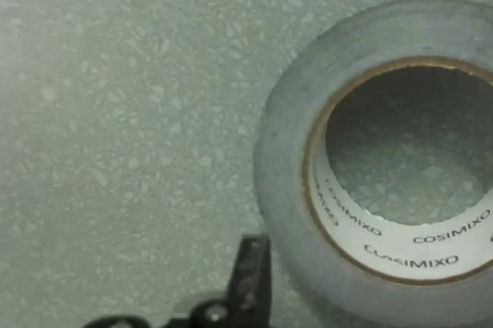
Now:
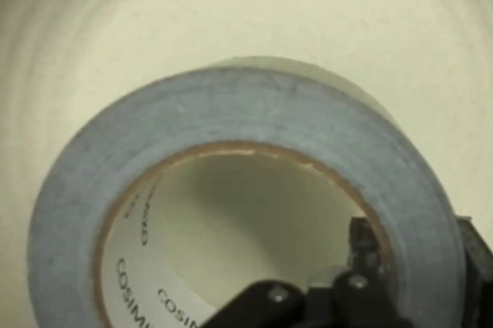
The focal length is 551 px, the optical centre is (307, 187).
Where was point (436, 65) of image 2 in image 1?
out of view
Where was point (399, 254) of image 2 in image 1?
moved
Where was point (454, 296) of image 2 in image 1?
moved
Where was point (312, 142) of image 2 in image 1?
moved
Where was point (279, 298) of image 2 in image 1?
on the gripper
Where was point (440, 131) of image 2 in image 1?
out of view
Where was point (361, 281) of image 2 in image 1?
on the gripper
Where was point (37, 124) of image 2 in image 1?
out of view
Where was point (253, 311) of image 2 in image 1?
on the gripper
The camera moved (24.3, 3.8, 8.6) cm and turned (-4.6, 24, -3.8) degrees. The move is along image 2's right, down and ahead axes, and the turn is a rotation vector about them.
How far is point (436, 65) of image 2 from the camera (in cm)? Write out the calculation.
In image 1: out of view, so can't triangulate
Depth ≈ 23.0 cm
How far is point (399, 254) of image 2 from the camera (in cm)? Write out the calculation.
In image 1: it moved, so can't triangulate
Depth ≈ 14.7 cm
